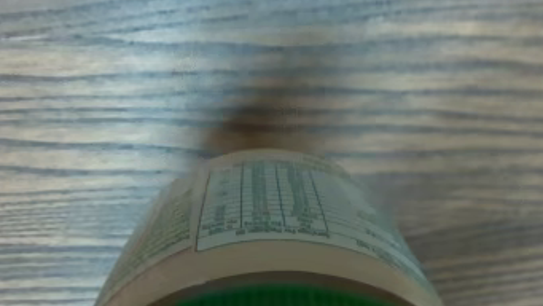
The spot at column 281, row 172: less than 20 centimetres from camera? Yes
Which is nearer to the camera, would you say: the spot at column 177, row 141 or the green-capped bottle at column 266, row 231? The green-capped bottle at column 266, row 231
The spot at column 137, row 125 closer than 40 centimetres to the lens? Yes
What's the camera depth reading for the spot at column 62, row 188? Approximately 18.3 centimetres
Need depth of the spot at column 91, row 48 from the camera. Approximately 17.3 centimetres
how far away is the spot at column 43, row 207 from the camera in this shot Approximately 18.4 centimetres
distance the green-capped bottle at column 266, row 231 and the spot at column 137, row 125 Approximately 11.1 centimetres
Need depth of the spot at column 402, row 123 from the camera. Approximately 18.1 centimetres
